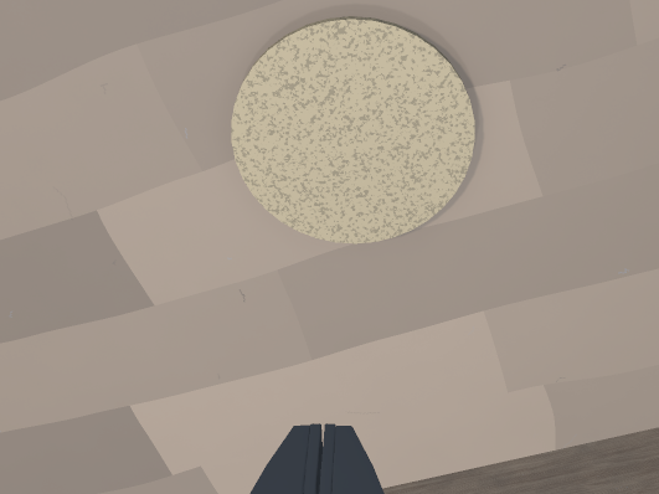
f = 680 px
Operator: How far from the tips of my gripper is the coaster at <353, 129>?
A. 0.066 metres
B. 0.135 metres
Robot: B
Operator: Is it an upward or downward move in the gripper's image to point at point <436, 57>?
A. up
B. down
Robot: A
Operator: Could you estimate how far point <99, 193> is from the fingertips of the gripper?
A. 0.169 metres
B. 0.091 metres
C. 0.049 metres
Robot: A
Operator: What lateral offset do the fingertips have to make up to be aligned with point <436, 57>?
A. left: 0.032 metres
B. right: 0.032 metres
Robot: B
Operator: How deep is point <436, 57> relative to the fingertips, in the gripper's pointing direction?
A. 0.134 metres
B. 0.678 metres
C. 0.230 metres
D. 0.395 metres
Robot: A
